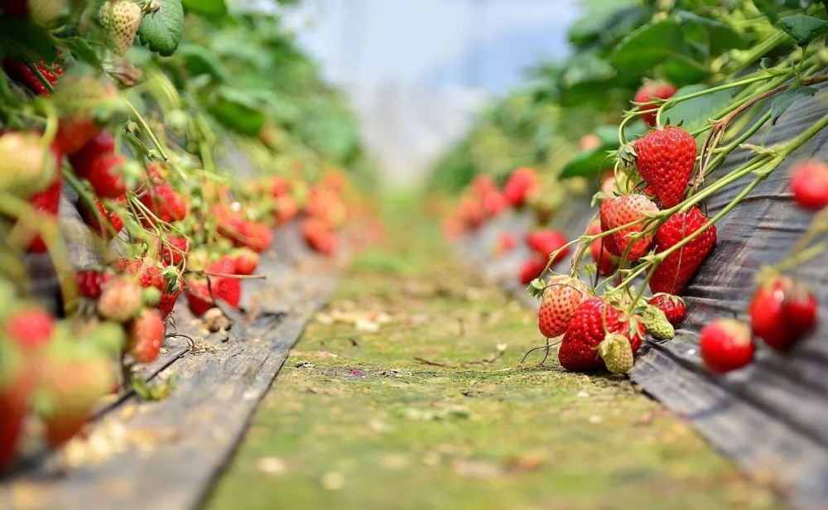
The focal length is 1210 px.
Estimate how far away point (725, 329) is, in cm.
55.2
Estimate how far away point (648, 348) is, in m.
0.66
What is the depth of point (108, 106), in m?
0.53
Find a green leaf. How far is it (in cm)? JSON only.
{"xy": [696, 107], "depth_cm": 73.9}
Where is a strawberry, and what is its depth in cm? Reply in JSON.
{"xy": [73, 390], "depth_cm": 46.7}
